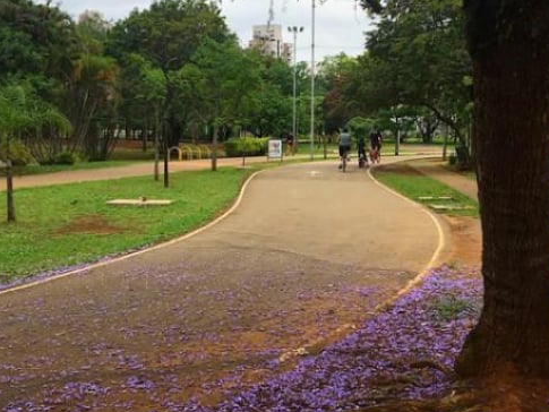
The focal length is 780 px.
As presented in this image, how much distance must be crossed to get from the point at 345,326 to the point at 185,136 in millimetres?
53820

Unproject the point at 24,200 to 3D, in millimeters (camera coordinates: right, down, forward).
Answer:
(-6019, -121, 19182)

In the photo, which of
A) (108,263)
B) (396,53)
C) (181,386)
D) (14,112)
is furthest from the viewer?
(396,53)

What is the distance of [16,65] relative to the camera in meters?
28.2

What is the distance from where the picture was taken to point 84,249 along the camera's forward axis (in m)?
11.9

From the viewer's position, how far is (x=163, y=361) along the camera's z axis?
18.8 ft

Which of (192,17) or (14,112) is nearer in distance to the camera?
(14,112)

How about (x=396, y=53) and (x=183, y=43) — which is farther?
(x=183, y=43)

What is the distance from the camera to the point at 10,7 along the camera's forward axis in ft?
95.9

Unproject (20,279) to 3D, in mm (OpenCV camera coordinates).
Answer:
(-3010, 869, 9456)

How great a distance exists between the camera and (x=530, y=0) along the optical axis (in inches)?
155

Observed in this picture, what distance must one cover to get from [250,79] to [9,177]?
712 inches

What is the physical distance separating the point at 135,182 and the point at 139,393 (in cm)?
2064

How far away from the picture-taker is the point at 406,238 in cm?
1308

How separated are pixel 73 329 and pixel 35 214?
10197 mm

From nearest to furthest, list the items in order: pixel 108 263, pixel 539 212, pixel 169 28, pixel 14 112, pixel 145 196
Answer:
pixel 539 212, pixel 108 263, pixel 14 112, pixel 145 196, pixel 169 28

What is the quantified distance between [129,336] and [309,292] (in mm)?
2491

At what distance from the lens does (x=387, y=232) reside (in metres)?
13.8

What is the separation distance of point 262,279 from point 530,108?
557cm

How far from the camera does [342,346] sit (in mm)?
5905

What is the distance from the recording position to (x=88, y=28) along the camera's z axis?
50.1 metres

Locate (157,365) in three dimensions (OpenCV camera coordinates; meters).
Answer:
(-0.83, 1.14, 5.64)
